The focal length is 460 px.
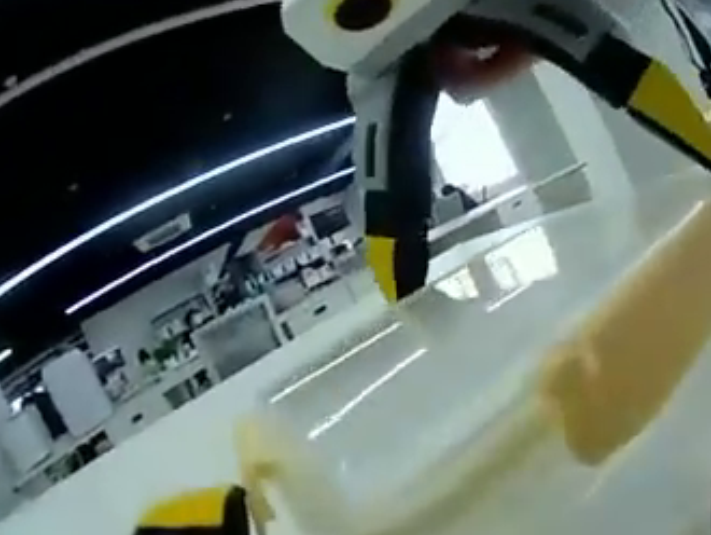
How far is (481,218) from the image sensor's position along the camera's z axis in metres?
3.12

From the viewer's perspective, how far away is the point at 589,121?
156.43 inches

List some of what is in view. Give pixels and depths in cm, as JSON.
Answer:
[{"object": "long side latch", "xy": [649, 328], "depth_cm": 7.6}]

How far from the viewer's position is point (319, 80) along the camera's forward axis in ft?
14.01

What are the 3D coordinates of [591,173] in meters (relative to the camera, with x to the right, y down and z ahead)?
(2.206, -0.924, 3.850)

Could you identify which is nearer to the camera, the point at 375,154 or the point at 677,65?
the point at 375,154

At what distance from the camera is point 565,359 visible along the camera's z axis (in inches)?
2.68

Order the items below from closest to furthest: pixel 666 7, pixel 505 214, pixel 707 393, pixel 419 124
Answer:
pixel 707 393
pixel 419 124
pixel 666 7
pixel 505 214

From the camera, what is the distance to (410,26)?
0.581 ft

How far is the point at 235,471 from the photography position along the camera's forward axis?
0.38 meters

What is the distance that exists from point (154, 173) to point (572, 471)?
15.483 feet

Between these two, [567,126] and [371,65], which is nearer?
[371,65]

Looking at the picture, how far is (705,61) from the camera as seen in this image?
23.80 inches

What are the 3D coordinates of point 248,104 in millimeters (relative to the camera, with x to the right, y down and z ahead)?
(-1068, -1500, 4041)

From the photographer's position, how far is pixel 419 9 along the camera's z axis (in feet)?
0.55

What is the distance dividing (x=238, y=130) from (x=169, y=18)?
2008 mm

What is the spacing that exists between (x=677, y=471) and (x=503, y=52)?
7.72 inches

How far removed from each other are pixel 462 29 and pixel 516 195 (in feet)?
10.40
